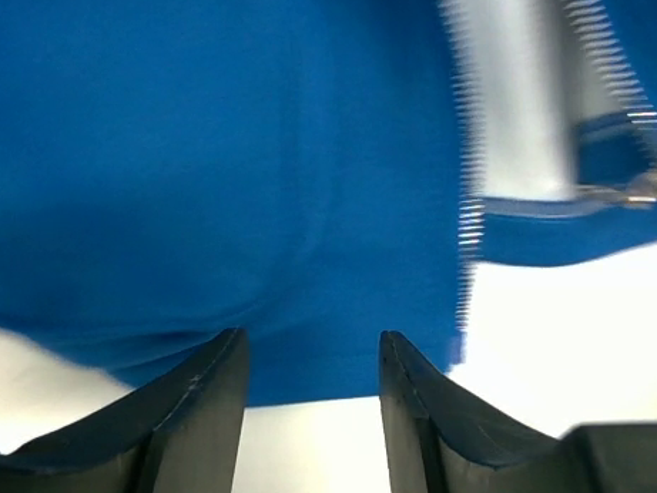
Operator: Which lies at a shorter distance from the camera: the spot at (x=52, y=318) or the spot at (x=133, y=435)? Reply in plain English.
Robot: Should be the spot at (x=133, y=435).
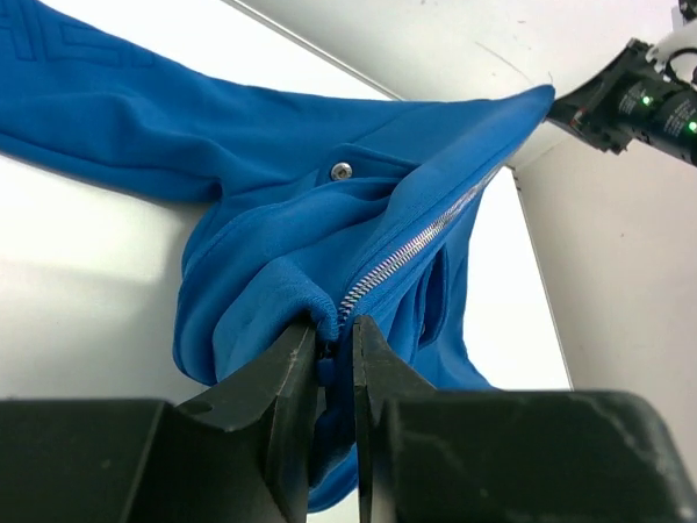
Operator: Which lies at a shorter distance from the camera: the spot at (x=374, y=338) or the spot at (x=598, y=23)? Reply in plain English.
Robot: Should be the spot at (x=374, y=338).
